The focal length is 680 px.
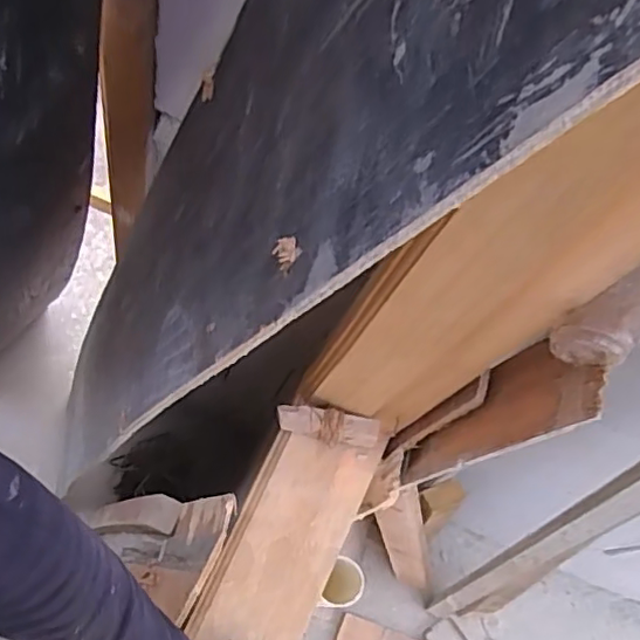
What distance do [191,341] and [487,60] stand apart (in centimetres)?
26.9

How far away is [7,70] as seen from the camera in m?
0.467

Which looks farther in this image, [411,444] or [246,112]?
[411,444]

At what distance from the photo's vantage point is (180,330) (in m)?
0.490

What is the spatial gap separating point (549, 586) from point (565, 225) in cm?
122.6

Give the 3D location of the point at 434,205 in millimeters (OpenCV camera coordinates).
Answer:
(35, -36, 258)

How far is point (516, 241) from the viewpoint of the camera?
40.4 cm

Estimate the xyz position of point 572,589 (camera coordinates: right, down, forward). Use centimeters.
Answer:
(48.3, 54.3, 141.9)

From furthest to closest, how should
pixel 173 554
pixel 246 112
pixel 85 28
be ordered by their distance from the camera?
pixel 173 554 → pixel 85 28 → pixel 246 112

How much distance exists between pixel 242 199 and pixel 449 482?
0.778 meters

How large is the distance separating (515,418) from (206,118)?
319 millimetres

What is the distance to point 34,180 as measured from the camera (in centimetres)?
61.8

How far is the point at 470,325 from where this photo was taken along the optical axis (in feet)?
1.630

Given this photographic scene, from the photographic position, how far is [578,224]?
15.05 inches

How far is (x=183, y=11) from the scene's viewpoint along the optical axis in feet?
1.811

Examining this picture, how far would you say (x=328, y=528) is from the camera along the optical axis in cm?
66.7

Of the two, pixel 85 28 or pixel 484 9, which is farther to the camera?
pixel 85 28

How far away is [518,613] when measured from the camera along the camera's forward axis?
138.8 cm

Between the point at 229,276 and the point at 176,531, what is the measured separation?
0.401 metres

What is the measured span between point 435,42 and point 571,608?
1.395 metres

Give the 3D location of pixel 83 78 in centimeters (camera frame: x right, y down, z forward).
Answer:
(-19.7, -19.4, 56.8)

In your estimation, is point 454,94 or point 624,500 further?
point 624,500

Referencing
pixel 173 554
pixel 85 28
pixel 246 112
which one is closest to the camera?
pixel 246 112
